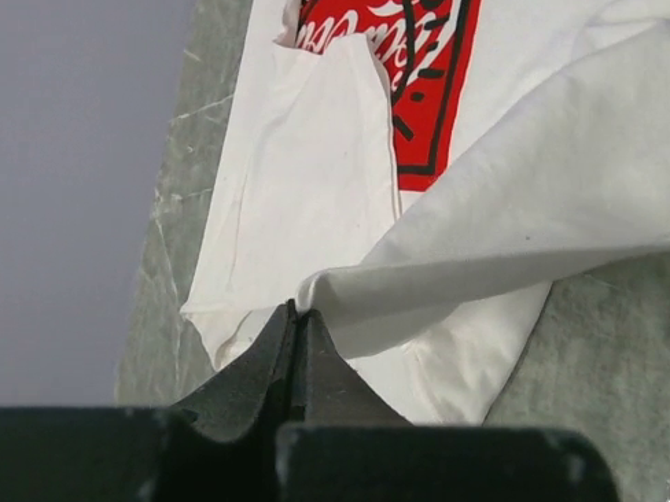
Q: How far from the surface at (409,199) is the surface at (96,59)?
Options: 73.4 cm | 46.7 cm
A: 46.7 cm
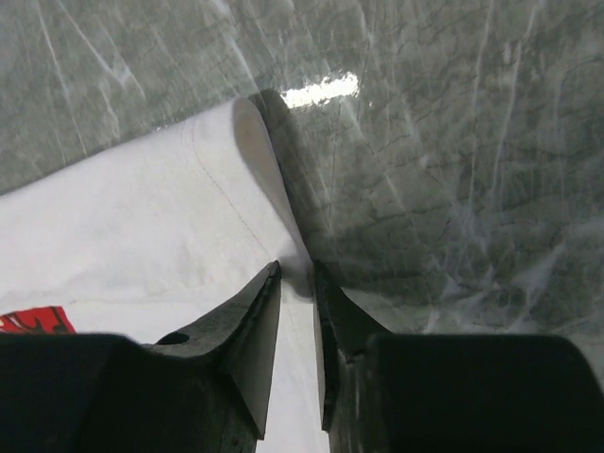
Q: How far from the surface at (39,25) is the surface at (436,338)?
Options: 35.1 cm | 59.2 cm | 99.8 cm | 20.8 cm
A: 20.8 cm
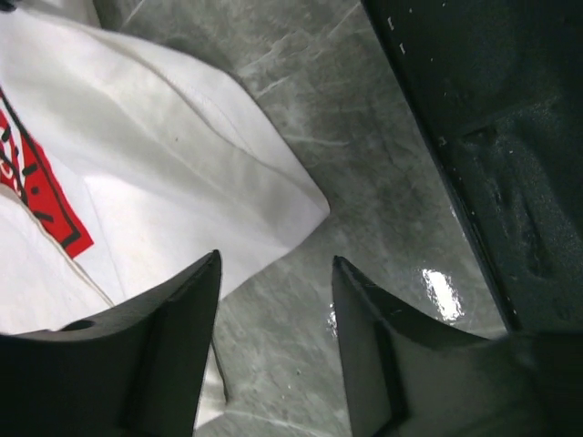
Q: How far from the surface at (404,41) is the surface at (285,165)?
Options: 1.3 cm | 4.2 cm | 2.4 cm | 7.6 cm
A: 7.6 cm
